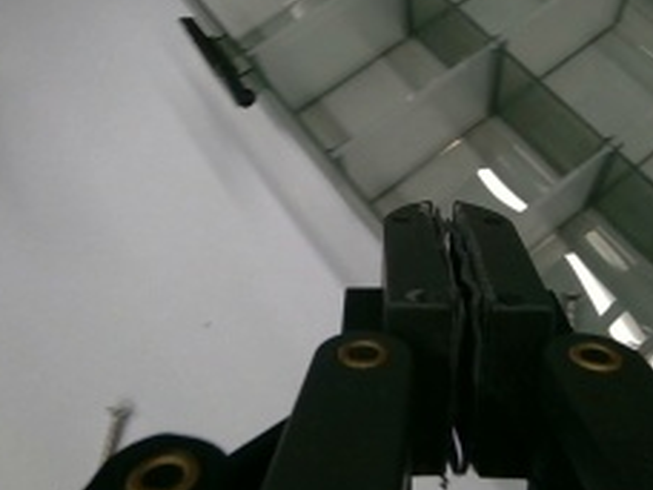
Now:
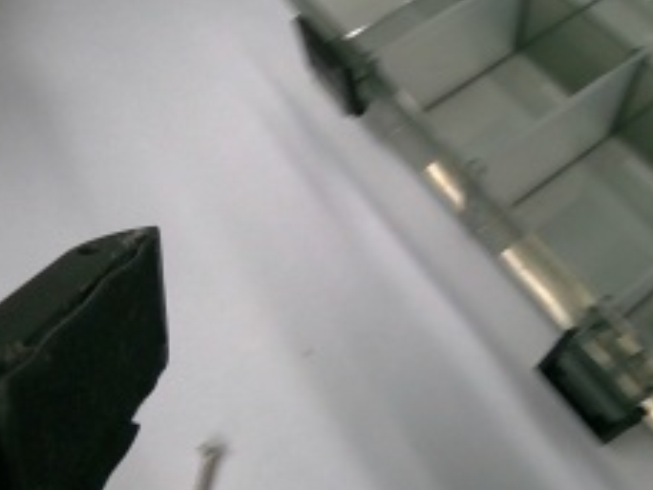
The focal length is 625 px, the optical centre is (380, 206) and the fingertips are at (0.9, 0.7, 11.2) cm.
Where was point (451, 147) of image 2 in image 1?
[323, 135]
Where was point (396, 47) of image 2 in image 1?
[272, 43]
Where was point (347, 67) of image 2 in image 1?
[229, 63]
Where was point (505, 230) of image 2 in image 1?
[370, 210]
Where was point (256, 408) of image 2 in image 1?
[159, 374]
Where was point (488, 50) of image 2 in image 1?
[379, 36]
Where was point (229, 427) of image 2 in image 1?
[135, 390]
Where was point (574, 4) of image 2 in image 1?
out of view
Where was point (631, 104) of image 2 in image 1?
[501, 87]
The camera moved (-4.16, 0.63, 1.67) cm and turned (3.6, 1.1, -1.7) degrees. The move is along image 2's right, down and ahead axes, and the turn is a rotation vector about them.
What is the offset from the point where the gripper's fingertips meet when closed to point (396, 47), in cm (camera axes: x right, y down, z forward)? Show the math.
In image 1: (272, 43)
Lens distortion: small
Corrected for the turn = (272, 43) rotated by (-3.6, -1.1, 1.7) degrees = (266, 81)
Shift in x = 266 − 396 = -130 px
Pixels from centre = 266 − 380 = -114 px
Depth = (focal length × move right − pixels from centre × move ahead) / shift = (625 × (-4.16) − (-114) × 1.67) / (-130) = (-2600 − (-190.38)) / (-130) = -2409.62 / (-130) = 18.5 cm
Right of the camera = (x − centre x) × depth / focal length = (396 − 380) × 18.5 / 625 = 0.5 cm
Down from the camera = (y − centre y) × depth / focal length = (47 − 206) × 18.5 / 625 = -4.7 cm
From the fingertips = (right, down, depth) − fingertips = (0.5, -4.7, 18.5) − (0.9, 0.7, 11.2) = (-0.4, -5.4, 7.3) cm
Between the fingers? no
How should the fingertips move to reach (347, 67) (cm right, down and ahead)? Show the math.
In image 1: (229, 63)
Lens distortion: small
Corrected for the turn = (229, 63) rotated by (-3.6, -1.1, 1.7) degrees = (222, 99)
Shift in x = 222 − 347 = -125 px
Pixels from centre = 222 − 380 = -158 px
Depth = (focal length × move right − pixels from centre × move ahead) / shift = (625 × (-4.16) − (-158) × 1.67) / (-125) = (-2600 − (-263.86)) / (-125) = -2336.14 / (-125) = 18.7 cm
Right of the camera = (x − centre x) × depth / focal length = (347 − 380) × 18.7 / 625 = -1.0 cm
Down from the camera = (y − centre y) × depth / focal length = (67 − 206) × 18.7 / 625 = -4.2 cm
From the fingertips = (right, down, depth) − fingertips = (-1.0, -4.2, 18.7) − (0.9, 0.7, 11.2) = (-1.9, -4.9, 7.5) cm
Between the fingers? no
